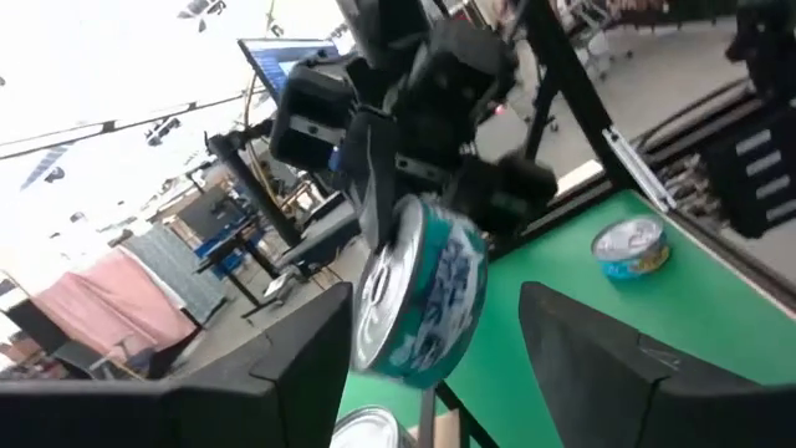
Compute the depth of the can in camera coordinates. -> Around 15.2 centimetres
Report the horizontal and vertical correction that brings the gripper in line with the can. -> Left 0.4 centimetres / down 2.2 centimetres
